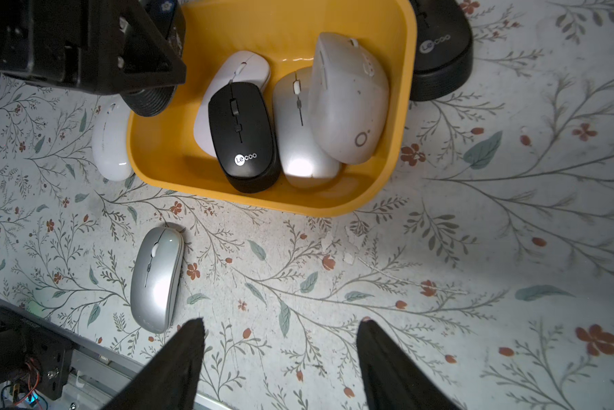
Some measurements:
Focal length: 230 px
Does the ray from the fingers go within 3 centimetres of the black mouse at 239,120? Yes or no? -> no
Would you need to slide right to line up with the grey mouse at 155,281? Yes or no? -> no
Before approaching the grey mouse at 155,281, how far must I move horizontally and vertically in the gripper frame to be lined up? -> left: 14.4 centimetres, then down: 10.1 centimetres
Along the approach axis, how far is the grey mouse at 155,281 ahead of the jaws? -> 12.8 centimetres
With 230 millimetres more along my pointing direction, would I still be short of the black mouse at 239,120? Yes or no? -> no
